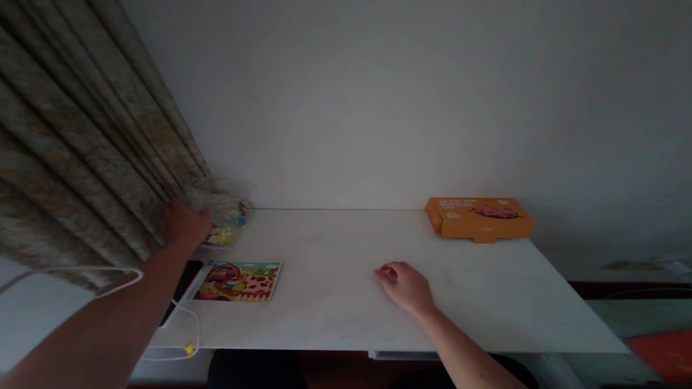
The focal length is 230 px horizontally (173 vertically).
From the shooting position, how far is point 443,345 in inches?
12.07

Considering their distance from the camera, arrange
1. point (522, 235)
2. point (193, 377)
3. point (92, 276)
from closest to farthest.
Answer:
point (92, 276) → point (193, 377) → point (522, 235)

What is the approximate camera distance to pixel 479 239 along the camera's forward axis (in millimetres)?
586

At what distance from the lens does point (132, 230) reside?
0.41 m

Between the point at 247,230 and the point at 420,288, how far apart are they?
475mm

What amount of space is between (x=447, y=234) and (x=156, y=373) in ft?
2.42

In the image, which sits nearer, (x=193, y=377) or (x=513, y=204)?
(x=193, y=377)

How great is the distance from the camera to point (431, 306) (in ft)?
1.21

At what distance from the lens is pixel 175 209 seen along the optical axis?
1.472ft

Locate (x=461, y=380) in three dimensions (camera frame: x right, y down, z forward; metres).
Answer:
(0.154, 0.327, 0.268)

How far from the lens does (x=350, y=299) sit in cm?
43.1

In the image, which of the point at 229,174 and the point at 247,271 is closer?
the point at 247,271

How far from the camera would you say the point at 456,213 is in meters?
0.61

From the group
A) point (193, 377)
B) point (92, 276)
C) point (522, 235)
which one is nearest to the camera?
point (92, 276)

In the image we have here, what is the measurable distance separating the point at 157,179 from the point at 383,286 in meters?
0.56

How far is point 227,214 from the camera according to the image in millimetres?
550

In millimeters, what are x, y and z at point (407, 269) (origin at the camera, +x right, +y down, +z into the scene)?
(125, 204, 455)

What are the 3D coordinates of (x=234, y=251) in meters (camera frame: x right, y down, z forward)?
(-0.276, 0.186, 0.543)

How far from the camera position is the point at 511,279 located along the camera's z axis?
1.576 ft

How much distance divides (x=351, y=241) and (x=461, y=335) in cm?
33.5

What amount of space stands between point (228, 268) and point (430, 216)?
54.6cm

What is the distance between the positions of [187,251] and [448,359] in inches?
18.54

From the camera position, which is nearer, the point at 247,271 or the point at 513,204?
the point at 247,271
